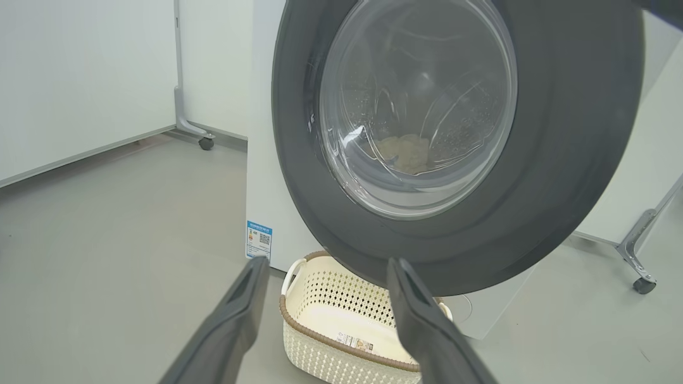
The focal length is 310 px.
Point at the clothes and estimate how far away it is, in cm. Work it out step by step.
Position in the image: (405, 152)
Edge pixels: (369, 154), (428, 154)
Span in the image = 428 - 369 = 59 px
Physical span: about 10.6 cm
Distance = focal length * physical span / span in the image = 310 * 10.6 / 59 = 55.7 cm
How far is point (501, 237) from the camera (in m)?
0.32
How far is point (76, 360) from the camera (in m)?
0.54
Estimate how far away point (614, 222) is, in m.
1.09
